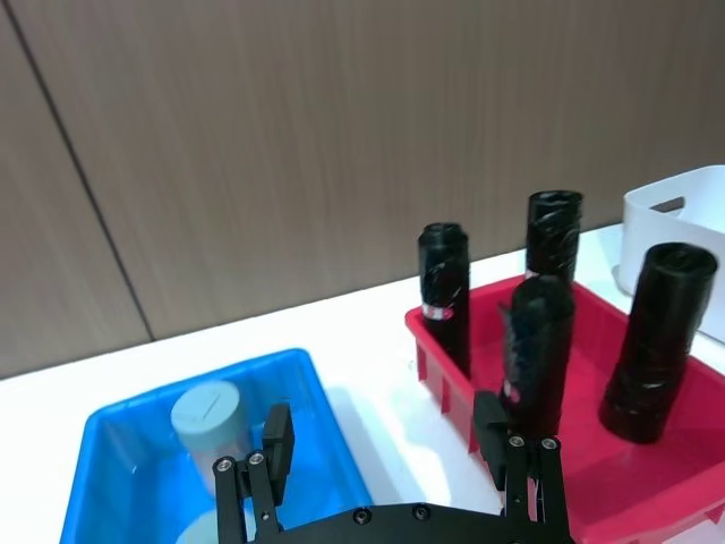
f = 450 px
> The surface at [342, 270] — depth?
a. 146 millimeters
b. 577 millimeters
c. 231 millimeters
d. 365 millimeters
b
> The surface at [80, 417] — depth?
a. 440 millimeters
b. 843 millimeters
a
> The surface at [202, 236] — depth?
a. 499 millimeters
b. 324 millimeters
a
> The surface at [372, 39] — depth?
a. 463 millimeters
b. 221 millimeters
a
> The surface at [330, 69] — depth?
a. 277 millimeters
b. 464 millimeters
b
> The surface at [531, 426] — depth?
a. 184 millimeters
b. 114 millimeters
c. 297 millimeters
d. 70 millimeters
c
